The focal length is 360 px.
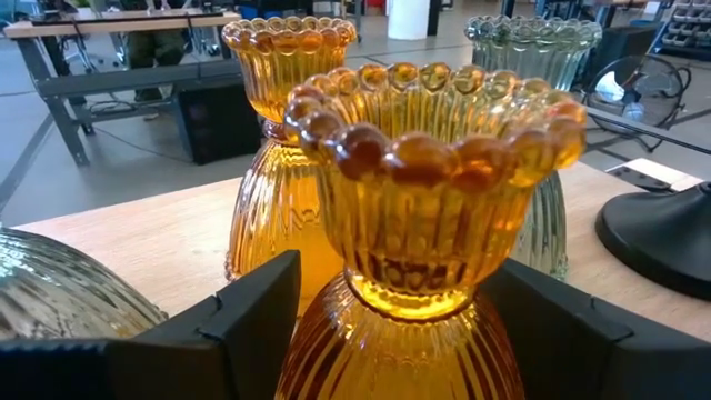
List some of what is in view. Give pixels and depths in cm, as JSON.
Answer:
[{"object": "pale-green holder", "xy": [548, 222], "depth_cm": 13.0}]

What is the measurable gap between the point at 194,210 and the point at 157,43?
3.093 metres

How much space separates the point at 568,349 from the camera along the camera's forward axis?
68 millimetres

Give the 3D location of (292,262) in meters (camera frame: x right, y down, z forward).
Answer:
(-0.018, 0.016, 0.097)

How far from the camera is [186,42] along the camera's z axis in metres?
2.791

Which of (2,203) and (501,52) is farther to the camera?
(2,203)

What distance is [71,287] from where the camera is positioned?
8.5 centimetres

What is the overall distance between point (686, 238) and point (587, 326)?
128 millimetres

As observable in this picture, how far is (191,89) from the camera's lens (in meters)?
2.330

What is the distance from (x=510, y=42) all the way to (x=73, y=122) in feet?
9.892

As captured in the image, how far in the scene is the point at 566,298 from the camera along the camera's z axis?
7.4 centimetres

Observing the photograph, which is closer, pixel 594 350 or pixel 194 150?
pixel 594 350

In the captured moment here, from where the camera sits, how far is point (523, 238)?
12.9 cm

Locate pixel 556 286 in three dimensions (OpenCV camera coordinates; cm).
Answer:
(4.4, 1.8, 8.0)

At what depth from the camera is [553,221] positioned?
13.1 cm

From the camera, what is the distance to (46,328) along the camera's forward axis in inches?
3.10

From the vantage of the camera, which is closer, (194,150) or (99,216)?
(99,216)

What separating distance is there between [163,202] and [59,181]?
2.737 meters
